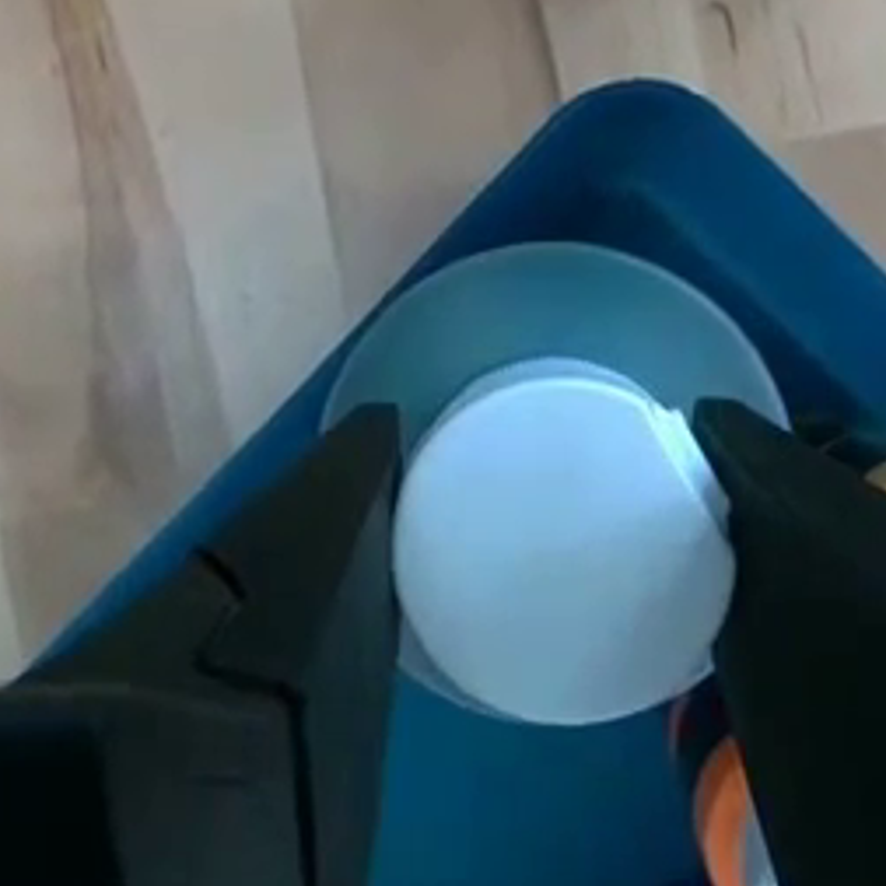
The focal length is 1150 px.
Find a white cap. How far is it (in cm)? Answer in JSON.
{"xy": [562, 551], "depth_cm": 8.9}
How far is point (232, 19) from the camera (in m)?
0.26
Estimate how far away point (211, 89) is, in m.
0.26
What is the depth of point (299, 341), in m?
0.26
